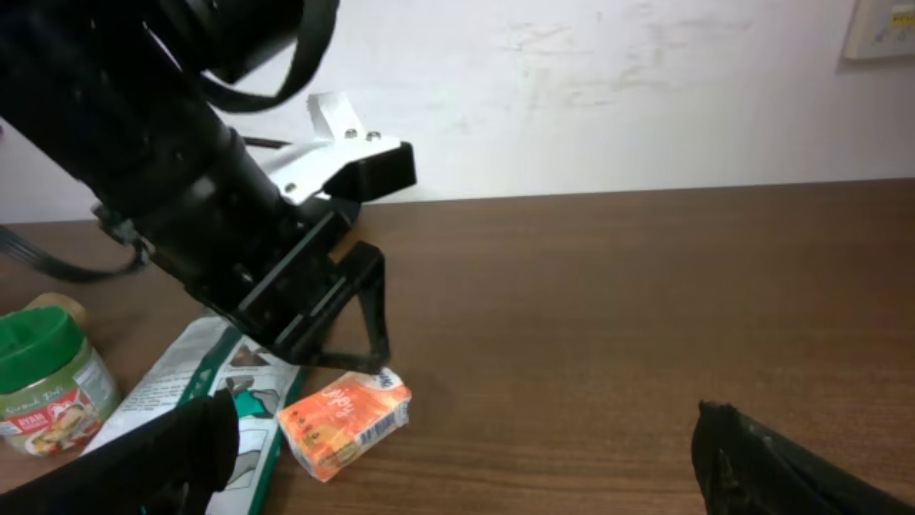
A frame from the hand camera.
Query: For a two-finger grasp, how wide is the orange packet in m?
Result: 0.048
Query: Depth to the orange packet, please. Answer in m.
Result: 0.286
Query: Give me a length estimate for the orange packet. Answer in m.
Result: 0.077
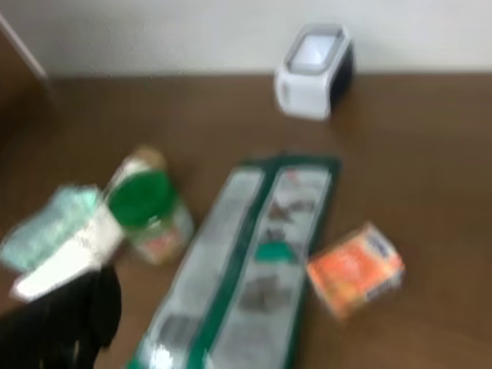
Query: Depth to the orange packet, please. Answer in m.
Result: 0.335
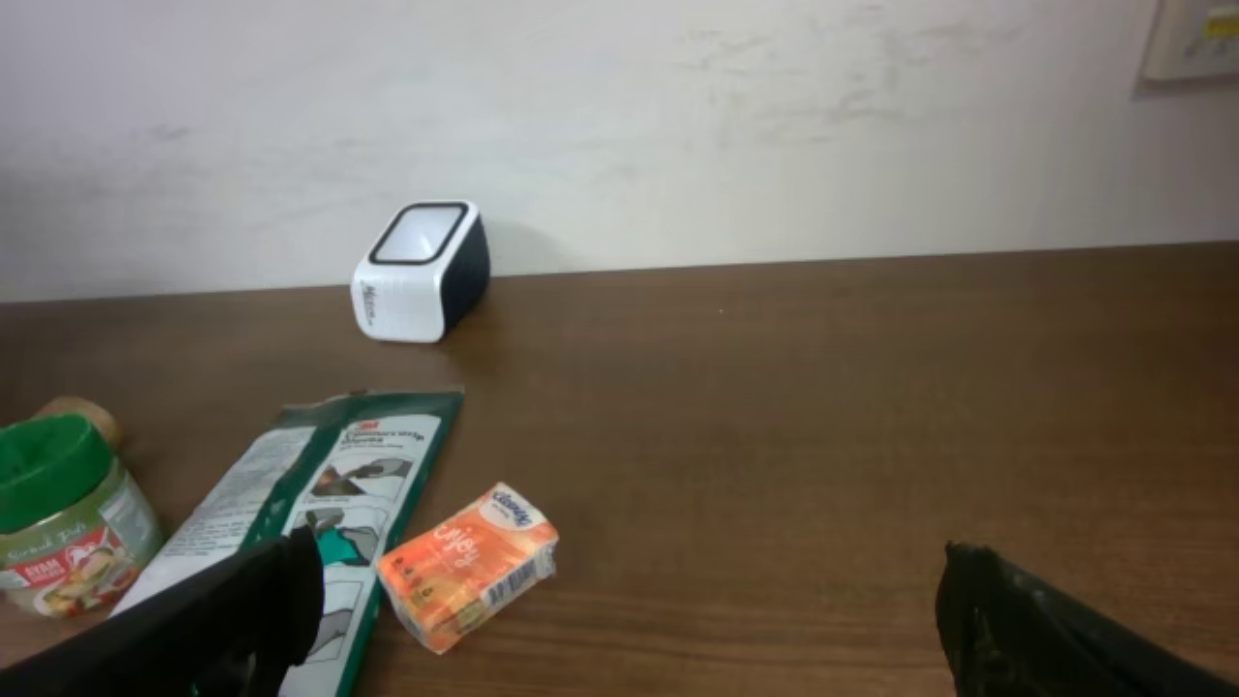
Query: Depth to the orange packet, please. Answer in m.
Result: 0.282
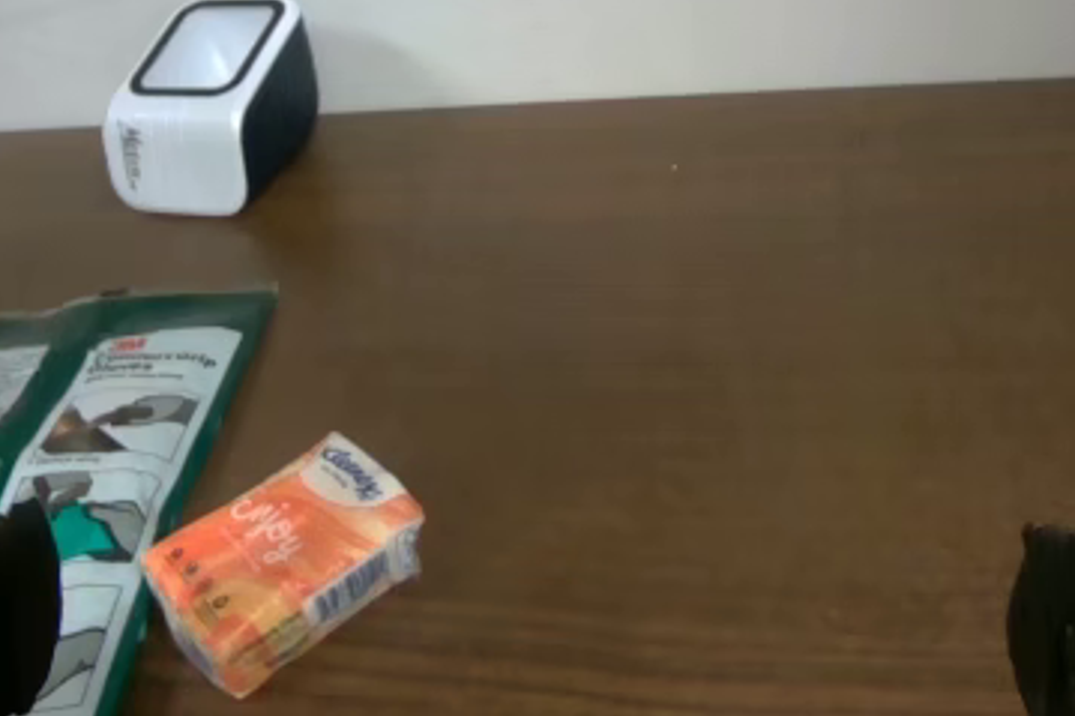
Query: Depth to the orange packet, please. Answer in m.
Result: 0.283
